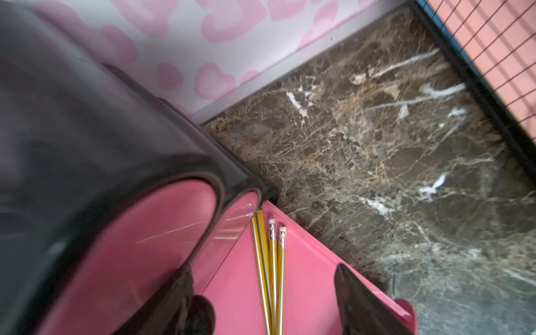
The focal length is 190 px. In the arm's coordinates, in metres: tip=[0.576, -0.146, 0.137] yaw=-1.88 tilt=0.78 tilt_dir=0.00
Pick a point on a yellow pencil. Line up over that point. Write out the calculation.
Yellow pencil: at (254, 232)
Where the gripper would land: (291, 247)
Gap right in the picture ≈ -0.038 m
Gap up in the picture ≈ 0.014 m
Picture right, in the arm's axes = (cos(yaw), sin(yaw)) = (cos(-1.88), sin(-1.88)) = (-0.304, -0.953)
Picture up, in the arm's axes = (-sin(yaw), cos(yaw)) = (0.953, -0.304)
Move = gap right * picture right + gap up * picture up = -0.038 * (-0.304, -0.953) + 0.014 * (0.953, -0.304) = (0.025, 0.032) m
Goal = tip + move = (0.576, -0.146) + (0.025, 0.032) = (0.601, -0.114) m
Distance to move = sqrt(0.025^2 + 0.032^2) = 0.041 m
Lined up to begin with (within 0.02 m)? 0.041 >= 0.02, so no
